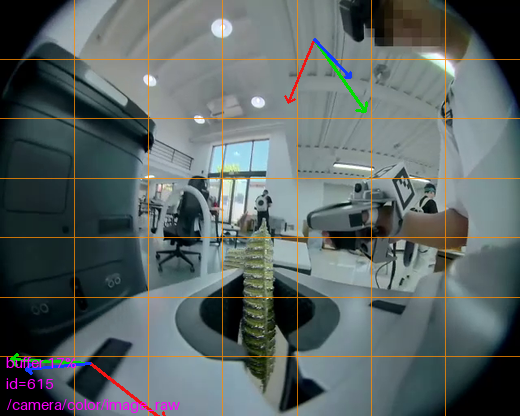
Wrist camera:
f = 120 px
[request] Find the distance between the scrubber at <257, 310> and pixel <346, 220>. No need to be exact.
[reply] 16 centimetres
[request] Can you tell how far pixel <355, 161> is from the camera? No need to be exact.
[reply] 280 centimetres
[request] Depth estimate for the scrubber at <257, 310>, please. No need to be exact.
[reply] 7 centimetres
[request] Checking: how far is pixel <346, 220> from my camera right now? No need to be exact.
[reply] 15 centimetres
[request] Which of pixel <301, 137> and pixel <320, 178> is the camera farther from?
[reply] pixel <320, 178>
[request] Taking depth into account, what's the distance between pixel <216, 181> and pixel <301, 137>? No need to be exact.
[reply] 444 centimetres
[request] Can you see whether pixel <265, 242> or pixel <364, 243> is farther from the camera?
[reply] pixel <364, 243>
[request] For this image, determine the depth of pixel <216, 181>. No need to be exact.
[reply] 574 centimetres
